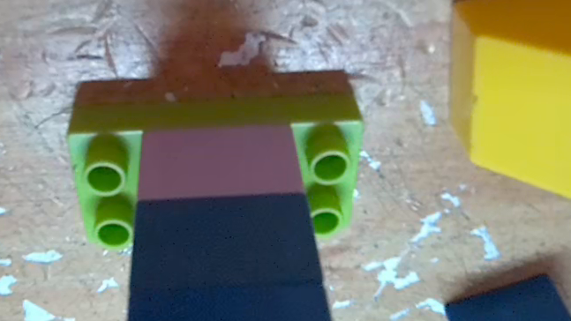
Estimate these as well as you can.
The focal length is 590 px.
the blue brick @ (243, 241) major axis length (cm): 3.1
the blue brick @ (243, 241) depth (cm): 10.0
